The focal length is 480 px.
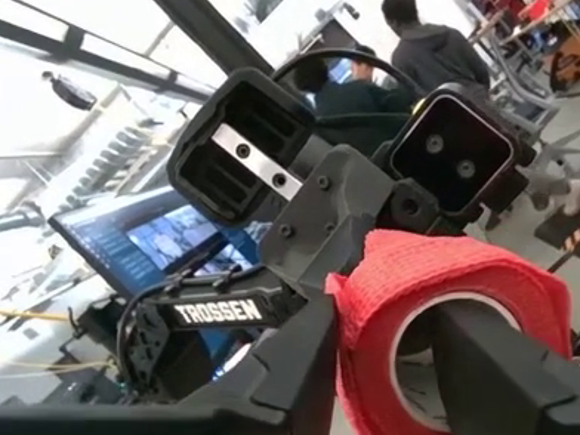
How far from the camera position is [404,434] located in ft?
0.32

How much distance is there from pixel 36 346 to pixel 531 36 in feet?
17.91

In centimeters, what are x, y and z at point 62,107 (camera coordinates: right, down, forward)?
(-186.1, -91.0, 422.7)

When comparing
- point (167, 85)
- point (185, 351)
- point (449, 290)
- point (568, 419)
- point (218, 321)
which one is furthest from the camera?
point (167, 85)

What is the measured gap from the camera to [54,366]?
15.880 feet

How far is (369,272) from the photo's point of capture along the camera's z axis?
0.11 m

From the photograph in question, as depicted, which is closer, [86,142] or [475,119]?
[475,119]

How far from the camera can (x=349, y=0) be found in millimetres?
4534

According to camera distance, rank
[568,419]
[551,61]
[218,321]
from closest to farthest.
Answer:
[568,419]
[218,321]
[551,61]

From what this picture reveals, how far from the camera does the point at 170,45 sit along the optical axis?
12.382ft

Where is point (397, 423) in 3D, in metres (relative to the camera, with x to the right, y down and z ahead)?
(0.023, 0.044, 0.099)

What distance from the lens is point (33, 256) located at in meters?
4.95

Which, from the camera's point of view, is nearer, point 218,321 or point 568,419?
point 568,419

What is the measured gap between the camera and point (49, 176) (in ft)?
15.12

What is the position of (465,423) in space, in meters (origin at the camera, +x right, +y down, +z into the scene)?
(0.034, 0.040, 0.088)

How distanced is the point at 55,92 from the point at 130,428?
14.296 feet

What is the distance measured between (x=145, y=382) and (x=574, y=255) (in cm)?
240.5

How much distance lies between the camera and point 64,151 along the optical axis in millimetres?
4600

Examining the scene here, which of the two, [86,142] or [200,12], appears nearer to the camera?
[200,12]

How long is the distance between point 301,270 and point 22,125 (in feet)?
14.43

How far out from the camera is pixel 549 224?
2.74m

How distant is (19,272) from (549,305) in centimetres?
548.2

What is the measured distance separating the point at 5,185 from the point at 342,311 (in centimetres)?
483.9
